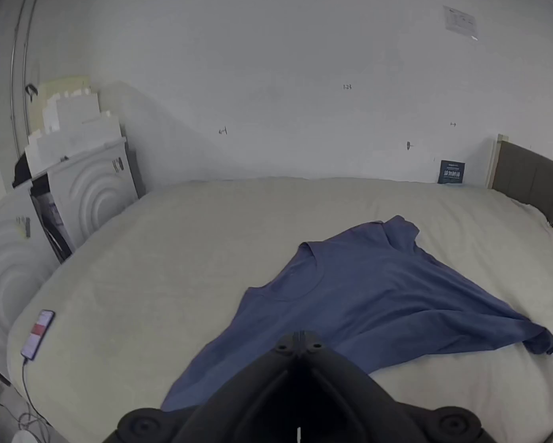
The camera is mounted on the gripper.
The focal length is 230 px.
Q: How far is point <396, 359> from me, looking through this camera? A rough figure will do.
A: It's roughly 28 cm from the lens.
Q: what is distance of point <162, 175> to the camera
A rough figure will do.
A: About 131 cm.
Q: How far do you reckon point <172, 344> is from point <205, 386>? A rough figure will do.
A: approx 12 cm
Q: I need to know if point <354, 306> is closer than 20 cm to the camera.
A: no
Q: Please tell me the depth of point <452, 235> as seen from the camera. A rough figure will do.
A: I'd estimate 55 cm.
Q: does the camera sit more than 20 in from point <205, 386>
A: no
